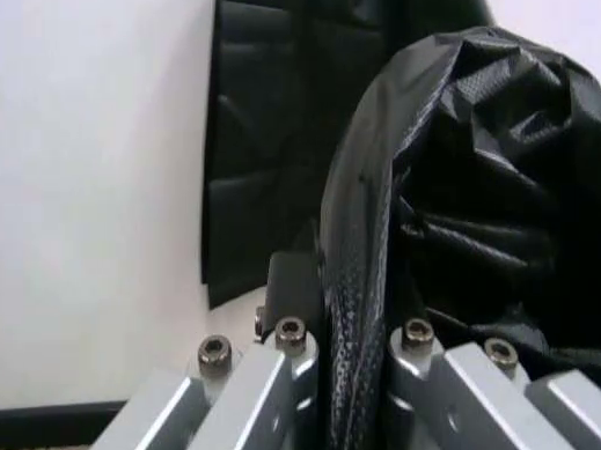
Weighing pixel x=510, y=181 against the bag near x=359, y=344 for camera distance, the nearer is the bag near x=359, y=344.
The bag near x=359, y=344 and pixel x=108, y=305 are 42.5 centimeters apart.
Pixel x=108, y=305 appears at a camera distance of 43.6 centimeters.
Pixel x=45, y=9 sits 32.8 centimeters from the camera.
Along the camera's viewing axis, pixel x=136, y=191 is 40.1 centimeters out.
